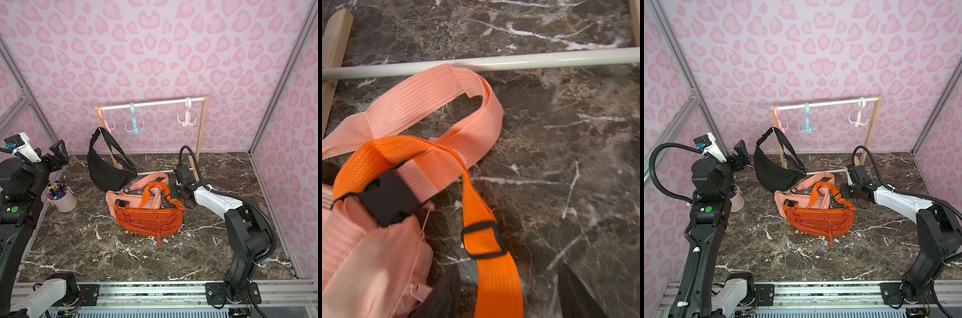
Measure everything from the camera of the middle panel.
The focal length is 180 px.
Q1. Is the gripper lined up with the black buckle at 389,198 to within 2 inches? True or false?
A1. false

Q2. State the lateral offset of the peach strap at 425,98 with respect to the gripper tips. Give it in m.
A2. 0.099 meters to the left

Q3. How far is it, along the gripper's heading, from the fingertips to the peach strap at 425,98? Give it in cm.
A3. 14.7 centimeters

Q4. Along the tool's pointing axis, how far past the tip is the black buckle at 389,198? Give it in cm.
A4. 6.3 centimeters

